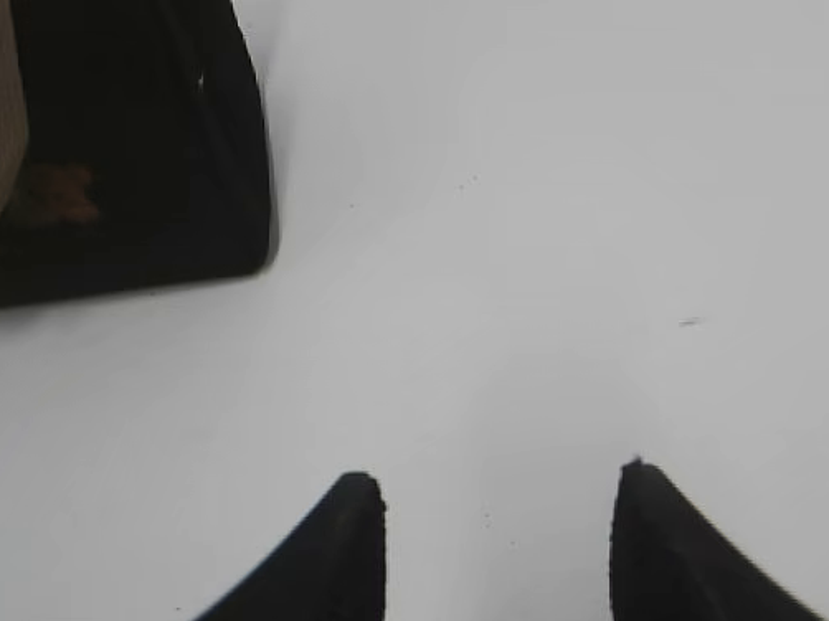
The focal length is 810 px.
<question>Which way is the bag at (x=141, y=190) from the fingertips, left or right, and how far (centimeters)?</question>
<answer>left by 15.6 cm</answer>
<question>Along the gripper's forward direction, how far do the fingertips have left to the bag at (x=141, y=190) (centimeters)?</question>
<answer>26.9 cm</answer>
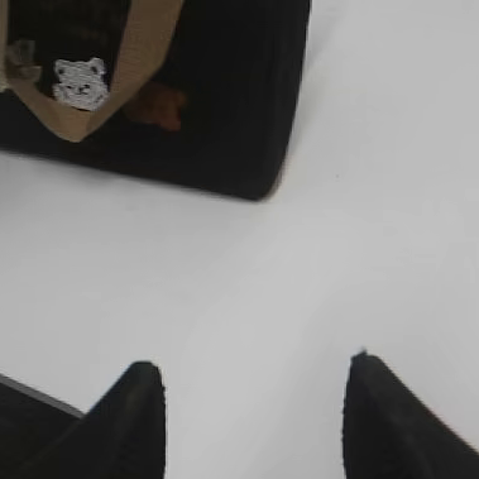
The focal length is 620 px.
<question>Which way is the bag at (x=220, y=60) from the fingertips, left or right, and how far (centimeters)?</question>
<answer>left by 1.6 cm</answer>
<question>Along the gripper's forward direction, how far do the fingertips have left to the bag at (x=220, y=60) (centimeters)?</question>
<answer>28.1 cm</answer>
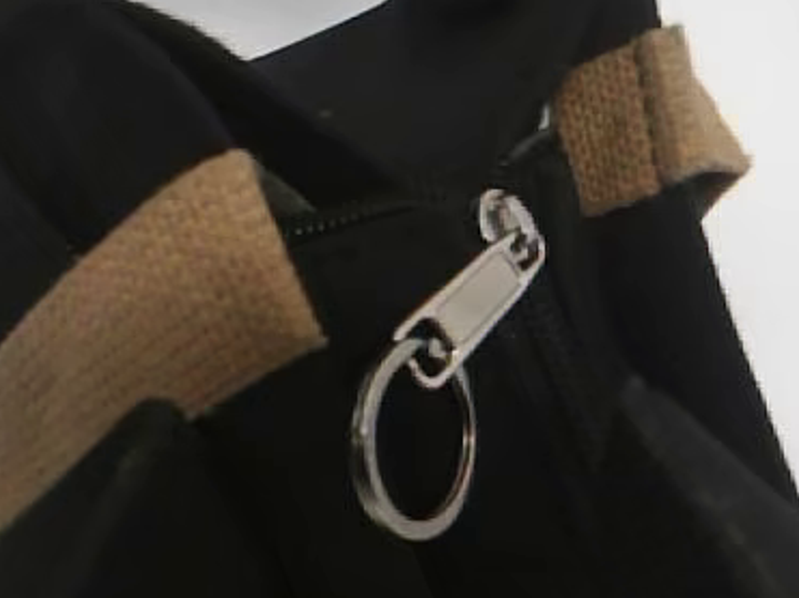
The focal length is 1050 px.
<question>Which way is the bag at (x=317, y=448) from the fingertips, left or right, and how far (centimeters)?</question>
<answer>left by 1.0 cm</answer>
<question>Along the gripper's forward direction, how far do the fingertips have left to the bag (centimeters)?</question>
<answer>0.6 cm</answer>
